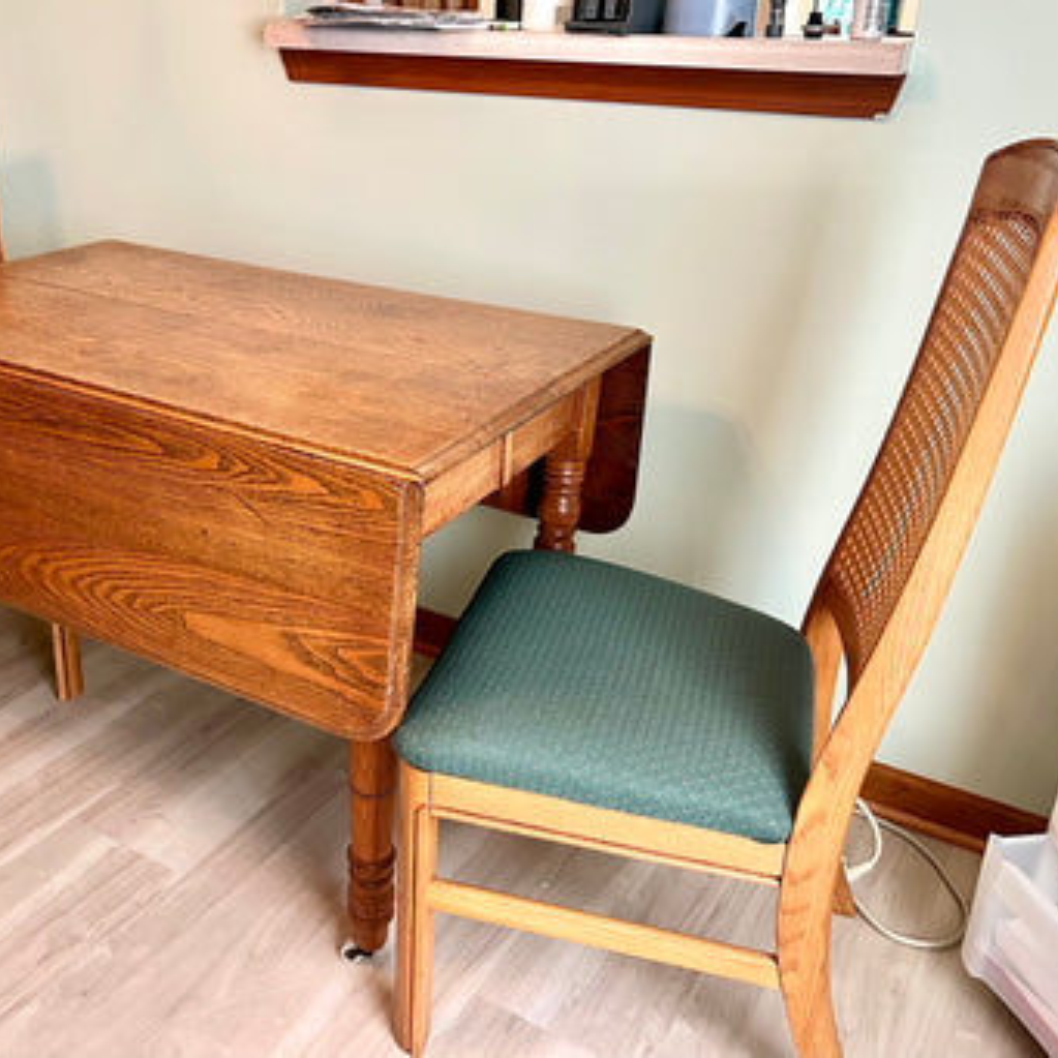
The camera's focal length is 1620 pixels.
Estimate depth: the chair backrest frame near x=960, y=482. [meters] Round it. Digits only.
1.4

At what distance from the camera does the spot at pixel x=336, y=618 appear, in meters? Round it. Digits only.
1.6

Along the viewing direction, how far away is the chair with green seat near x=730, y=674, in meters? Round it. Digits only.
1.7

